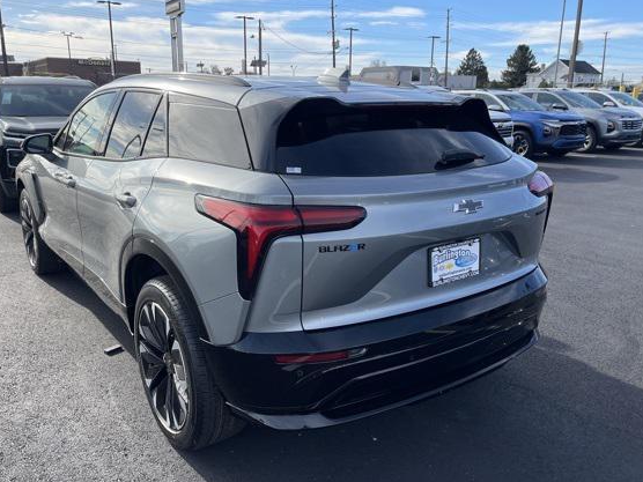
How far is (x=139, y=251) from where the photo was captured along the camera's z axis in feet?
9.61

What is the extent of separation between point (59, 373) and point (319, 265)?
2308 millimetres

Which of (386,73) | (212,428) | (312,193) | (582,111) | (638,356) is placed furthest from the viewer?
(386,73)

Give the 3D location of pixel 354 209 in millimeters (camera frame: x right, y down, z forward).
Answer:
(128, -121, 2286)

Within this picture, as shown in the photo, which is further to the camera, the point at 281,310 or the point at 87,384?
the point at 87,384

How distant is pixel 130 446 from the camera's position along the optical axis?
2947 mm

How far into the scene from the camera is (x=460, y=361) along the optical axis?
2.69 meters

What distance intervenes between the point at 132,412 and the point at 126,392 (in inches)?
9.5

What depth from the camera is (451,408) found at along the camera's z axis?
3.34 m

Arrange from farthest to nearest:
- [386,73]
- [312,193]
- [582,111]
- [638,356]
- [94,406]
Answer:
[386,73] → [582,111] → [638,356] → [94,406] → [312,193]

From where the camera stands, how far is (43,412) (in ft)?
10.6

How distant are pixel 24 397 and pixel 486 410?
2669 millimetres

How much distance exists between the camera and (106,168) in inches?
138

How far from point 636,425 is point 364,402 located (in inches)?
66.3

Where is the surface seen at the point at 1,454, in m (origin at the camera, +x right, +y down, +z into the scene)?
(-1.58, 1.06, 2.84)

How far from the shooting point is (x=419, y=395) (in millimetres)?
2577

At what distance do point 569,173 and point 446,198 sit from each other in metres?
11.8

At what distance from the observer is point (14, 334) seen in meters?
4.23

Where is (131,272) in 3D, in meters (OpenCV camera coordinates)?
(-1.04, 0.17, 3.18)

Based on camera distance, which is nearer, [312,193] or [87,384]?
[312,193]

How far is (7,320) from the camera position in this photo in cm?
448

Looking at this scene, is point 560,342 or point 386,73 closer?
point 560,342

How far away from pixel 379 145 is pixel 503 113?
12.6 metres
